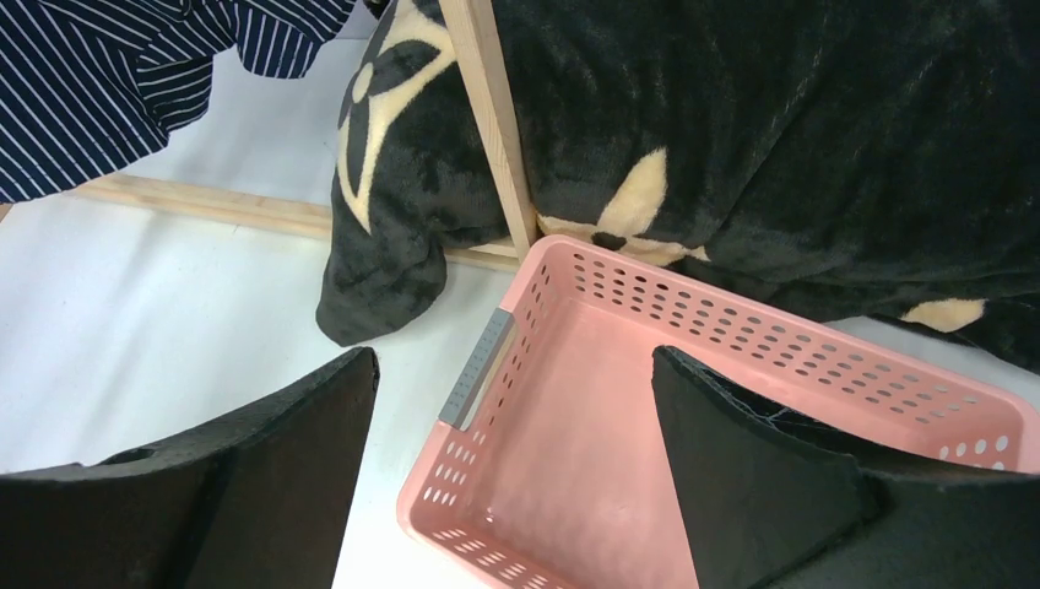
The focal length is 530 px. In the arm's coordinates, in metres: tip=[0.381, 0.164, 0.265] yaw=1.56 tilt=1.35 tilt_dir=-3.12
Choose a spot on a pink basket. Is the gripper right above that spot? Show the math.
Pink basket: pixel (590, 455)
Where the gripper would land: (568, 475)
Gap right in the image ~ 0.016 m
Gap up in the image ~ 0.013 m
Image right, in the arm's axes = (cos(yaw), sin(yaw)) = (cos(1.56), sin(1.56)) = (0.011, 1.000)
Image up, in the arm's axes = (-sin(yaw), cos(yaw)) = (-1.000, 0.011)
Move = gap right * image right + gap up * image up = 0.016 * (0.011, 1.000) + 0.013 * (-1.000, 0.011) = (-0.013, 0.016) m
Goal = tip + move = (0.381, 0.164) + (-0.013, 0.016) = (0.368, 0.180) m
Distance to move = sqrt((-0.013)**2 + 0.016**2) = 0.021 m
Lined up (within 0.02 m)? 0.021 >= 0.02, so no
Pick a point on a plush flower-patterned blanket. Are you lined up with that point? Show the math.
Plush flower-patterned blanket: pixel (797, 146)
Where the gripper would land: (568, 475)
Gap right in the image ~ 0.133 m
Gap up in the image ~ 0.136 m
Image right, in the arm's axes = (cos(yaw), sin(yaw)) = (cos(1.56), sin(1.56)) = (0.011, 1.000)
Image up, in the arm's axes = (-sin(yaw), cos(yaw)) = (-1.000, 0.011)
Move = gap right * image right + gap up * image up = 0.133 * (0.011, 1.000) + 0.136 * (-1.000, 0.011) = (-0.135, 0.134) m
Goal = tip + move = (0.381, 0.164) + (-0.135, 0.134) = (0.246, 0.298) m
Distance to move = sqrt((-0.135)**2 + 0.134**2) = 0.190 m
Lined up (within 0.02 m)? 0.190 >= 0.02, so no
